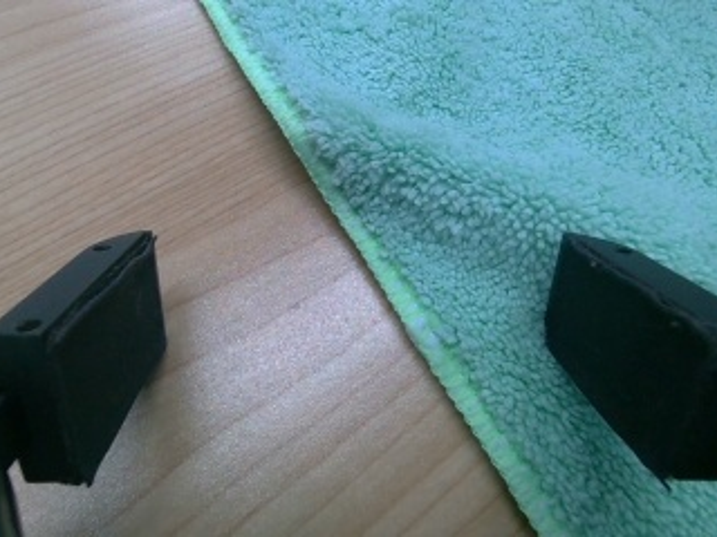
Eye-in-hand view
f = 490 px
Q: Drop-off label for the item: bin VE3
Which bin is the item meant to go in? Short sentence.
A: The item goes in bin VE3.
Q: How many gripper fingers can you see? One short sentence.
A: Two gripper fingers are visible.
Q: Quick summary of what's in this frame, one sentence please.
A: A fluffy green cloth with a stitched edge lies on a light wood-grain surface, with dark gripper fingers showing at the left and right.
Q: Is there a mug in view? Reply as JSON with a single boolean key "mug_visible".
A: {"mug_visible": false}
Q: Estimate how far from the lens the surface at column 496, row 426 is. Give it in m. Leave out the unit.
A: 0.089
